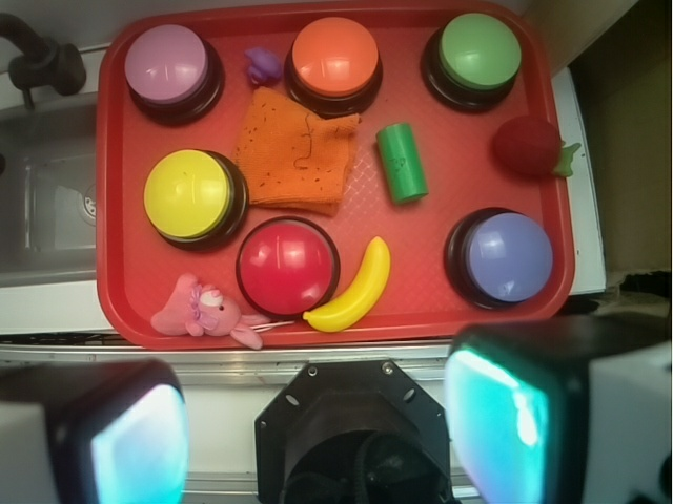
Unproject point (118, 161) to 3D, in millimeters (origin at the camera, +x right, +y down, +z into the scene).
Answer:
(-183, -87, 306)

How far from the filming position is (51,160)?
0.320m

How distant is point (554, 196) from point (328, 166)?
20.2 cm

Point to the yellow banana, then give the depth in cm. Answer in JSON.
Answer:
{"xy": [353, 288], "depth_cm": 28.5}

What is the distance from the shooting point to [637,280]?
28.7cm

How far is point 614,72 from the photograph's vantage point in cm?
27.8

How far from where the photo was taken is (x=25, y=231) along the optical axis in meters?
0.317

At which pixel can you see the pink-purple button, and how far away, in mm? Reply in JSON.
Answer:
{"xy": [167, 62], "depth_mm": 282}

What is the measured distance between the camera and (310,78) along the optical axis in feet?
0.920

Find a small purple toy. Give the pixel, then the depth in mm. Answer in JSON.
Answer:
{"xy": [262, 64], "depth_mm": 292}

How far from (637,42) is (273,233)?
34.3 centimetres

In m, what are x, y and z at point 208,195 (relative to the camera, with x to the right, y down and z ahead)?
(-0.087, -0.048, 0.270)

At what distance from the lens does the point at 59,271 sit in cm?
31.4

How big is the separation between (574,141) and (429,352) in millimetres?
244

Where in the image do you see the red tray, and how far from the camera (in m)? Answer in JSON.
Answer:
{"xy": [117, 264], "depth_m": 0.301}

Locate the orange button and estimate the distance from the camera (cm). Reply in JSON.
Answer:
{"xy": [333, 58], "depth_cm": 27.9}

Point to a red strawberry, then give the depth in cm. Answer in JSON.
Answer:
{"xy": [531, 145], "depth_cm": 27.6}

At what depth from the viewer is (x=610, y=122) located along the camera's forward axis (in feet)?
0.961

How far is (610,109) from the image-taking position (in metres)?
0.291

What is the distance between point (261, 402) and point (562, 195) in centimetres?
32.1
